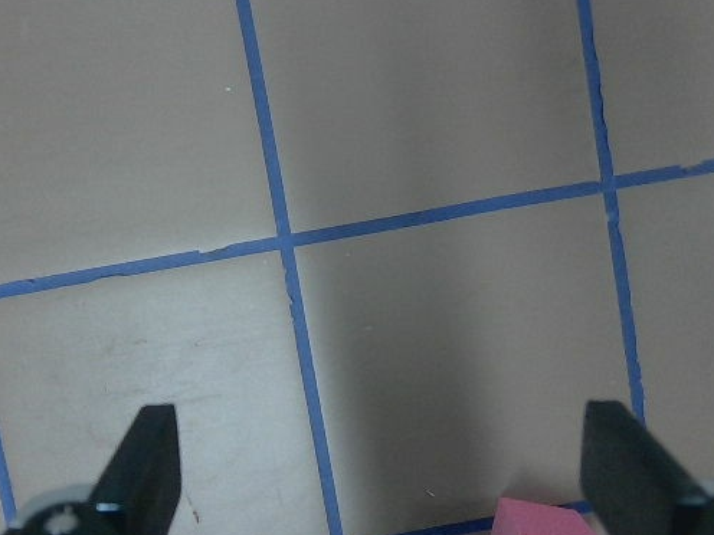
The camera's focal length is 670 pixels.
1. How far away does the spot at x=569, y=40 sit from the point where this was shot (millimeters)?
484
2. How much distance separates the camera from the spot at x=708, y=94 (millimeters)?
493
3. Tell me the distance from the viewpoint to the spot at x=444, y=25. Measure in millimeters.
480
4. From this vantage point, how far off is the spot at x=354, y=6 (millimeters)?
475
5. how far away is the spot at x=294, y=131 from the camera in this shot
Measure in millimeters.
482
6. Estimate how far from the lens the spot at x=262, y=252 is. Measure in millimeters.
490
